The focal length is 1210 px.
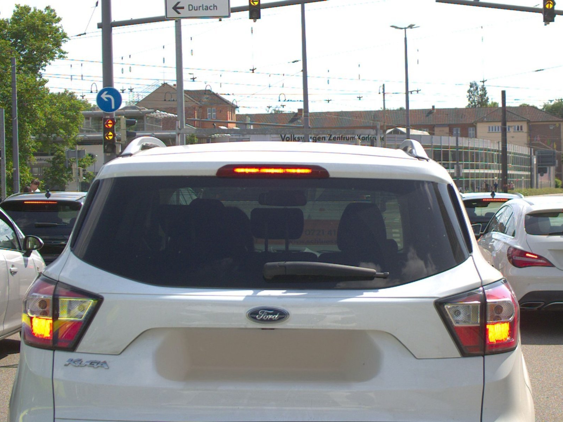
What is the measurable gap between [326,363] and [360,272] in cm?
29

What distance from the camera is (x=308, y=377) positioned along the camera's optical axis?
142 inches

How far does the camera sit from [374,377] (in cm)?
364

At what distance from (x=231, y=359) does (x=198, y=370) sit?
16cm

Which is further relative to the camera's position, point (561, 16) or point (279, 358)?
point (561, 16)

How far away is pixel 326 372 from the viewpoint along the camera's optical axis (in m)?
3.64

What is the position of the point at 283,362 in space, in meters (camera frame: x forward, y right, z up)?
(3.63, 0.00, -0.45)

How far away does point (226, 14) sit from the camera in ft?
91.2

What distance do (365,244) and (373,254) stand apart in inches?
1.8

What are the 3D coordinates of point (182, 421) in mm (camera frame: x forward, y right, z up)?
(3600, -296, -624)

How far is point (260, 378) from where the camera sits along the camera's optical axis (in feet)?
11.8

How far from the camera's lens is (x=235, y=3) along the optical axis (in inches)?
1093

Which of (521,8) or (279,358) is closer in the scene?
(279,358)

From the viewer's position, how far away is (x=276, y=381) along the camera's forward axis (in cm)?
371

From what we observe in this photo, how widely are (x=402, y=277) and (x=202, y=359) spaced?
0.65 metres

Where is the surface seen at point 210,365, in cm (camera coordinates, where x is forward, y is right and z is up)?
(371, -22, -47)

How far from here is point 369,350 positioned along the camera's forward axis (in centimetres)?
357

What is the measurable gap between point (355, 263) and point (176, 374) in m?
0.63

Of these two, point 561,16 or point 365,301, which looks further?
point 561,16

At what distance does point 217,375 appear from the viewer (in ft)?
12.2

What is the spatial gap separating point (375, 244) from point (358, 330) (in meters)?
0.27
